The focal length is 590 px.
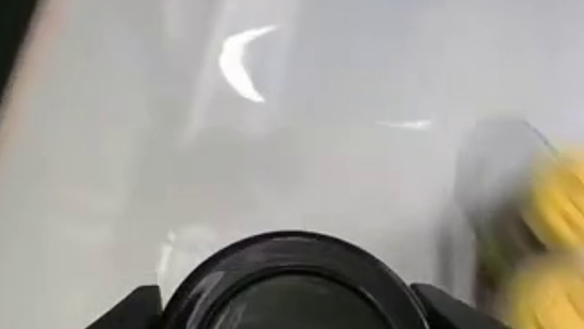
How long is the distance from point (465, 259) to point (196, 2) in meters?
0.257

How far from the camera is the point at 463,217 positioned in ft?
1.294

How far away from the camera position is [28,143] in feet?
1.210

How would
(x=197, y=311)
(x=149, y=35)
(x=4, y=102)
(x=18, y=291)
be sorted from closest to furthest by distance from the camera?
(x=197, y=311), (x=18, y=291), (x=4, y=102), (x=149, y=35)

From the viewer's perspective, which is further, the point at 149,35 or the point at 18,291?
the point at 149,35

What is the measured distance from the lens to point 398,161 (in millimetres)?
405

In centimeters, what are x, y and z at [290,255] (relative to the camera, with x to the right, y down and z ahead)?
(0.0, 1.5, 9.5)

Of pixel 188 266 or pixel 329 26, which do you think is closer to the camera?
pixel 188 266

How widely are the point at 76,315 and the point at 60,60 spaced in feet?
0.578

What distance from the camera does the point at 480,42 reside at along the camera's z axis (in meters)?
0.459

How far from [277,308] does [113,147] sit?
30.9cm

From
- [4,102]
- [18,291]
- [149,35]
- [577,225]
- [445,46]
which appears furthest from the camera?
[445,46]

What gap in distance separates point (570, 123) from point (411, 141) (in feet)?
0.391

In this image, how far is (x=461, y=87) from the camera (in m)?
0.439

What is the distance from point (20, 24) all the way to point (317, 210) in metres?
0.242

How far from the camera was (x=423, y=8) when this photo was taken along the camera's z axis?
0.465 metres

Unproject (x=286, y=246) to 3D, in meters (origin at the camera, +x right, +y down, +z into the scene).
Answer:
(-0.001, 0.013, 0.096)

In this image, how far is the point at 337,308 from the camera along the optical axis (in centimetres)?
9.3

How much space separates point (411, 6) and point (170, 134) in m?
0.209

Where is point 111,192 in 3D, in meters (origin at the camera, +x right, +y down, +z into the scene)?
(-0.114, 0.018, 0.364)

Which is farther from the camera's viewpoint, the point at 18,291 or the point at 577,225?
the point at 18,291

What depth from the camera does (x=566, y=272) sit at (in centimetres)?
26.2

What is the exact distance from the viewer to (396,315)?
0.306 ft
